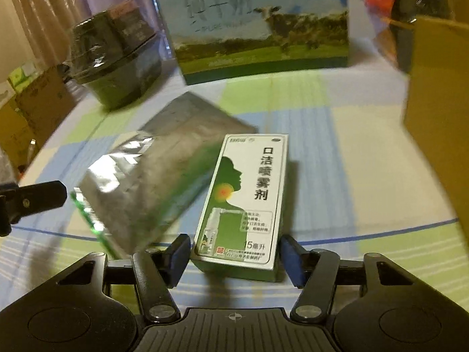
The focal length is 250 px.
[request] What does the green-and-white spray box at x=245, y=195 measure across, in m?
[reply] My estimate is 0.05 meters.
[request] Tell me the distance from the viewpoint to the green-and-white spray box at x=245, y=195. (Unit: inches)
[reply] 6 inches.
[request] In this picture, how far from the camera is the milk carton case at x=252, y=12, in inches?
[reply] It's about 12 inches away.
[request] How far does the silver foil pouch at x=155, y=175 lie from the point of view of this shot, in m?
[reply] About 0.20 meters from the camera.
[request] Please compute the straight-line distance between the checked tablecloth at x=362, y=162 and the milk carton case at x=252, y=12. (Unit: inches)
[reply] ~10 inches
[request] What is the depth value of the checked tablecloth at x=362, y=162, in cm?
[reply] Depth: 21 centimeters.
